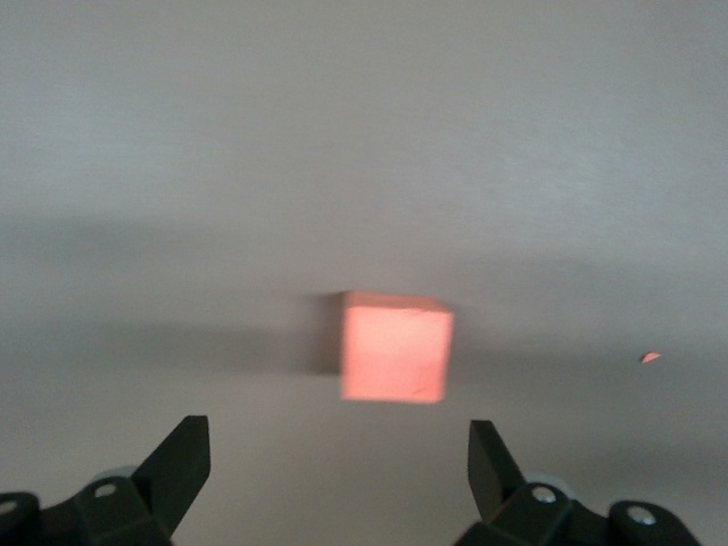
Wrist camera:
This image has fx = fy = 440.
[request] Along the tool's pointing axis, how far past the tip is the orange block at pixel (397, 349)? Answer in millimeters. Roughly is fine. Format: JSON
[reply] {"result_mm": 102}
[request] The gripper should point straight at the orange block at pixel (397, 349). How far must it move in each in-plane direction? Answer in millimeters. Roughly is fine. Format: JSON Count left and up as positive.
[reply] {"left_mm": -28, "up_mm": 10}
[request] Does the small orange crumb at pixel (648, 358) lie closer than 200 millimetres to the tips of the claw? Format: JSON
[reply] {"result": false}
